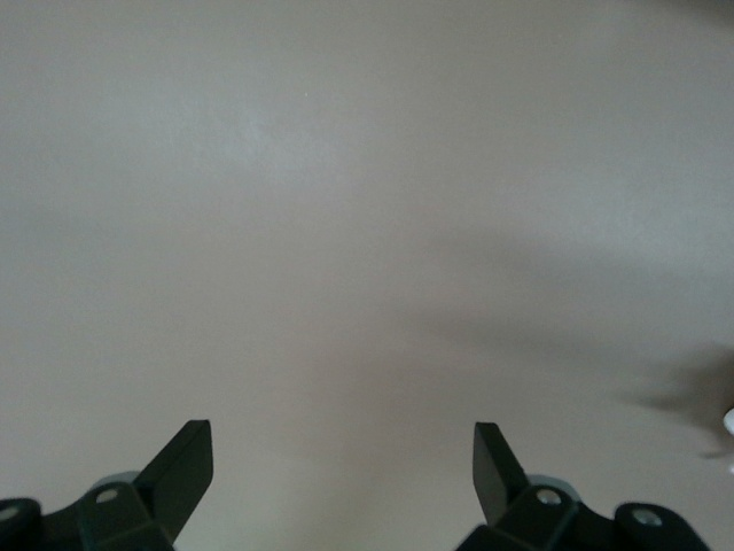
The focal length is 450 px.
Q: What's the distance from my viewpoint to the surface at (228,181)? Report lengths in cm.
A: It's roughly 55.9 cm from the lens.
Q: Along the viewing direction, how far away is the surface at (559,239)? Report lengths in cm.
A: 55.8 cm from the camera.
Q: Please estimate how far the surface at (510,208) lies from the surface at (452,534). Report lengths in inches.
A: They're about 18.7 in apart.
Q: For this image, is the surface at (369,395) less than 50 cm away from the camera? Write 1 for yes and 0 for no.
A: 0
